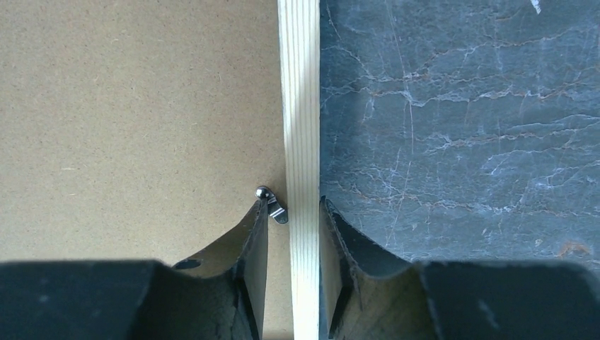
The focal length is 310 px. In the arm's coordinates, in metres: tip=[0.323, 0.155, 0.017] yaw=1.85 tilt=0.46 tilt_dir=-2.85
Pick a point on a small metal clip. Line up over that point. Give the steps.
Small metal clip: at (278, 212)
Going straight down, the gripper lands at: (295, 203)
Error right in the image ≈ -0.008 m
Error up in the image ≈ -0.006 m
Image right, in the arm's axes = (cos(yaw), sin(yaw)) = (cos(1.85), sin(1.85)) = (-0.276, 0.961)
Image up, in the arm's axes = (-sin(yaw), cos(yaw)) = (-0.961, -0.276)
Move = error right × image right + error up × image up = -0.008 × (-0.276, 0.961) + (-0.006) × (-0.961, -0.276) = (0.008, -0.006) m
Goal = tip + move = (0.323, 0.155) + (0.008, -0.006) = (0.331, 0.149) m
Distance to move = √(0.008² + (-0.006)²) = 0.010 m
Lined up before moving (within 0.02 m)? 0.010 < 0.02, so yes
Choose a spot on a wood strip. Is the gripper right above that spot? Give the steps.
Wood strip: at (298, 131)
Going straight down, the gripper lands at: (295, 203)
Error right in the image ≈ 0.002 m
Error up in the image ≈ 0.037 m
Image right, in the arm's axes = (cos(yaw), sin(yaw)) = (cos(1.85), sin(1.85)) = (-0.276, 0.961)
Image up, in the arm's axes = (-sin(yaw), cos(yaw)) = (-0.961, -0.276)
Move = error right × image right + error up × image up = 0.002 × (-0.276, 0.961) + 0.037 × (-0.961, -0.276) = (-0.036, -0.008) m
Goal = tip + move = (0.323, 0.155) + (-0.036, -0.008) = (0.287, 0.147) m
Distance to move = √((-0.036)² + (-0.008)²) = 0.037 m
Lined up (within 0.02 m)? 0.037 ≥ 0.02, so no
